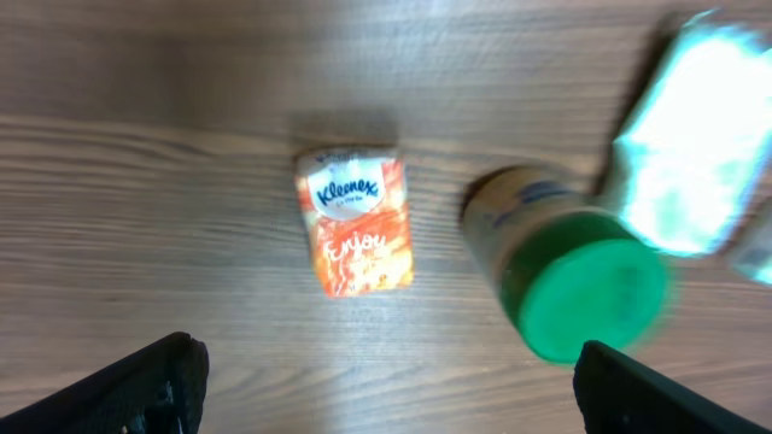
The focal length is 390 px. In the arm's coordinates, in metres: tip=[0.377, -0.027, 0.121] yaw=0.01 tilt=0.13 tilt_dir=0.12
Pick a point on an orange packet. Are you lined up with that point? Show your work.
Orange packet: at (350, 179)
Going straight down, the gripper lands at: (358, 198)
Offset right in the image ≈ -0.003 m
Offset up in the image ≈ 0.011 m
Image right, in the arm's axes = (cos(yaw), sin(yaw)) = (cos(0.01), sin(0.01)) = (1.000, 0.010)
Image up, in the arm's axes = (-sin(yaw), cos(yaw)) = (-0.010, 1.000)
Move = offset right * image right + offset up * image up = -0.003 * (1.000, 0.010) + 0.011 * (-0.010, 1.000) = (-0.003, 0.011) m
Target = tip + move = (0.377, -0.027) + (-0.003, 0.011) = (0.374, -0.016) m
Distance to move = sqrt((-0.003)^2 + 0.011^2) = 0.011 m
Lined up (within 0.02 m)? 0.011 < 0.02, so yes
